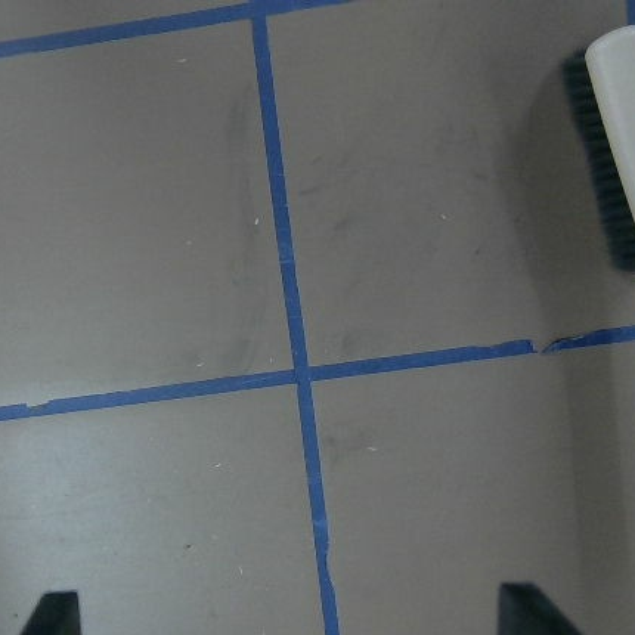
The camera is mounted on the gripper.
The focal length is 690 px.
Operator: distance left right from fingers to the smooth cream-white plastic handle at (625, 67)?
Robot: right 20.9 centimeters
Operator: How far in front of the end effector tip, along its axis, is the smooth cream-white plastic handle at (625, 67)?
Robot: 25.2 centimeters
